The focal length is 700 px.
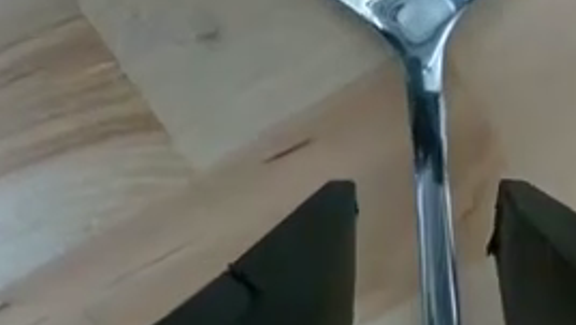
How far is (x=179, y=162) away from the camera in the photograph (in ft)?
0.41

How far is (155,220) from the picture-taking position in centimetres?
13.1

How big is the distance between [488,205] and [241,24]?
0.185ft

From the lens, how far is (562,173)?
4.98 inches

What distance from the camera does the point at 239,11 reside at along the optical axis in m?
0.12

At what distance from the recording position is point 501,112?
12.2 cm

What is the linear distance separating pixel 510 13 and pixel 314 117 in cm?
3.9

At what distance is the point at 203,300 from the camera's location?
7.1 cm

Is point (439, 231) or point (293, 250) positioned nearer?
point (293, 250)

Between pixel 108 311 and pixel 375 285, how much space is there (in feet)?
0.16

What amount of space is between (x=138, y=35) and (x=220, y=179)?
0.03 meters

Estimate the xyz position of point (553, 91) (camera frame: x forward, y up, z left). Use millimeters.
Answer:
(121, 13, -48)

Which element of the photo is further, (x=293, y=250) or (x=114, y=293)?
(x=114, y=293)

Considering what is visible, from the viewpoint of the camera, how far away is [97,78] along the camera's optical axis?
0.12 m

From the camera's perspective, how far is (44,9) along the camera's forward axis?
0.381 ft

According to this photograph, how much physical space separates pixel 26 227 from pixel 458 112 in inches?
3.13

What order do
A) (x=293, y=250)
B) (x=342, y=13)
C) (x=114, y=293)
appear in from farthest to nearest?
(x=114, y=293) → (x=342, y=13) → (x=293, y=250)

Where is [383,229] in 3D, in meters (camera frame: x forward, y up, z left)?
(0.131, -0.012, -0.018)

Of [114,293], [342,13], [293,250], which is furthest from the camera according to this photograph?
[114,293]

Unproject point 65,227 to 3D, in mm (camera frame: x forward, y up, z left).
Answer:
(131, -11, 39)

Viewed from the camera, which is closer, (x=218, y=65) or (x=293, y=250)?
(x=293, y=250)

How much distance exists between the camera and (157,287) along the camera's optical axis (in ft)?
0.45

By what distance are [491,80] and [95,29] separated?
6.8 cm
